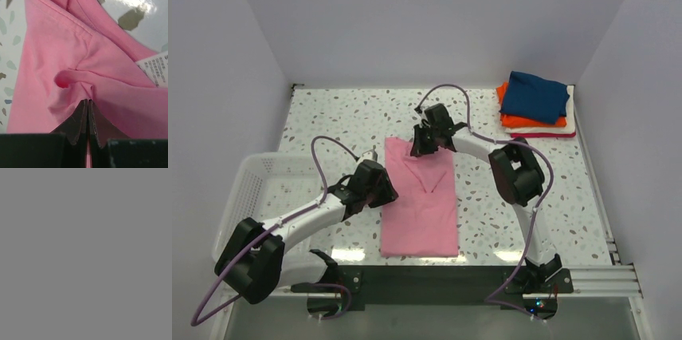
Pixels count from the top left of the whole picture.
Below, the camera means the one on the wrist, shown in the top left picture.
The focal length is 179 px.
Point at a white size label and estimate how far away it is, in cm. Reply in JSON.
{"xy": [163, 73], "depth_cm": 13.0}
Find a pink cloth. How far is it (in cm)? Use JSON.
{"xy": [50, 62], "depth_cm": 16.4}
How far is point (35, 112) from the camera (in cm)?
19.9
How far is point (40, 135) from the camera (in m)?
0.03
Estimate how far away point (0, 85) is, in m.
0.23
